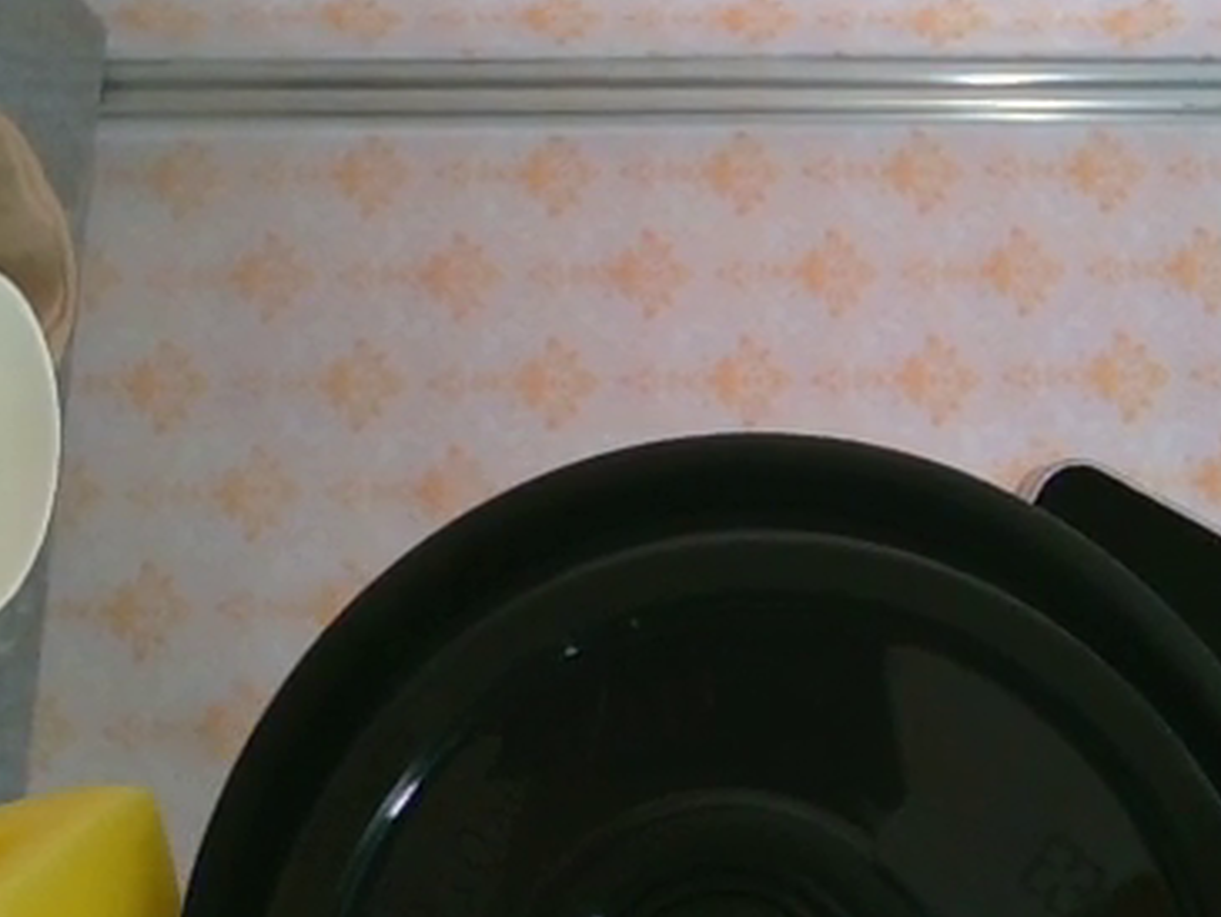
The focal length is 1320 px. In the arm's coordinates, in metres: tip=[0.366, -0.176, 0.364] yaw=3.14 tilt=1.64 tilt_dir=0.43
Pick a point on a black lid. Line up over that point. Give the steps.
Black lid: at (750, 835)
Where the gripper would land: (476, 857)
Gap right in the picture ≈ 0.005 m
Gap up in the picture ≈ -0.003 m
Picture right, in the arm's axes = (cos(yaw), sin(yaw)) = (cos(3.14), sin(3.14)) = (-1.000, 0.002)
Picture up, in the arm's axes = (-sin(yaw), cos(yaw)) = (-0.002, -1.000)
Move = gap right · picture right + gap up · picture up = 0.005 · (-1.000, 0.002) + (-0.003) · (-0.002, -1.000) = (-0.005, 0.003) m
Goal = tip + move = (0.366, -0.176) + (-0.005, 0.003) = (0.361, -0.173) m
Distance to move = √((-0.005)² + 0.003²) = 0.006 m
Lined up already (within 0.02 m)? 0.006 < 0.02, so yes
